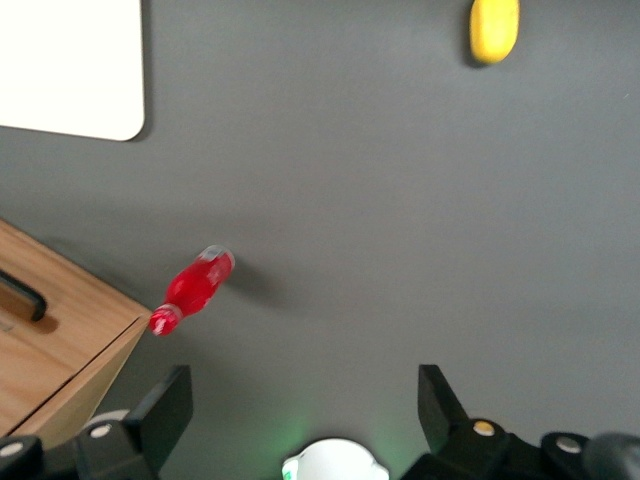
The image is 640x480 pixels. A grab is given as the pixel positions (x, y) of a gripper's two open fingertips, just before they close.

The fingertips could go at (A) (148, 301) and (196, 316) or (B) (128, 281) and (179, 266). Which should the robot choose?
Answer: A

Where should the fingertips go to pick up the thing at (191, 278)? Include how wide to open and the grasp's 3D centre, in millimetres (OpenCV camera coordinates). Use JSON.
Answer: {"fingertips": [[153, 286], [193, 333]], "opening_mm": 70, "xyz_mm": [-169, 78, 430]}

